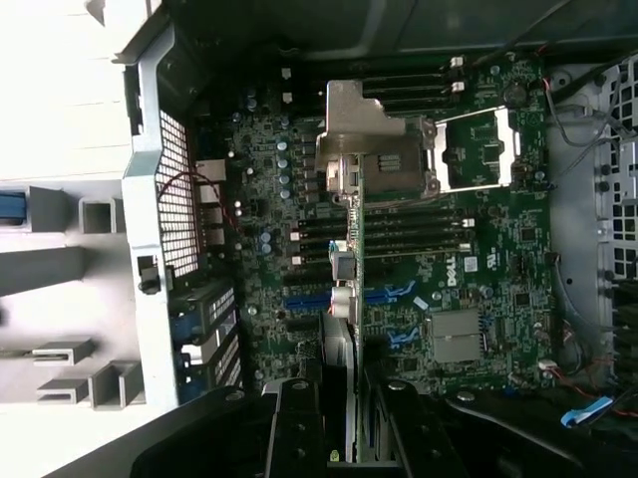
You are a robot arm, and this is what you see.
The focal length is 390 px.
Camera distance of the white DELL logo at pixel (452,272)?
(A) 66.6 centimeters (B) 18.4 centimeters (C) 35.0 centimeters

(C) 35.0 centimeters

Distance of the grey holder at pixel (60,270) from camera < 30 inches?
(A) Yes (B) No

(A) Yes

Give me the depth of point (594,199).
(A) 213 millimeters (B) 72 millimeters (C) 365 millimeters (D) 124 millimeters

(C) 365 millimeters

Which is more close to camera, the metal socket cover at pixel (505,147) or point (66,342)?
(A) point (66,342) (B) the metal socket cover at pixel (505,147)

(B) the metal socket cover at pixel (505,147)

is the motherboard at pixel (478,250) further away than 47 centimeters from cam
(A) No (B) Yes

(A) No

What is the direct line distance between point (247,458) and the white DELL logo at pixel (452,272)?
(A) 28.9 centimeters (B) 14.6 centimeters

(A) 28.9 centimeters

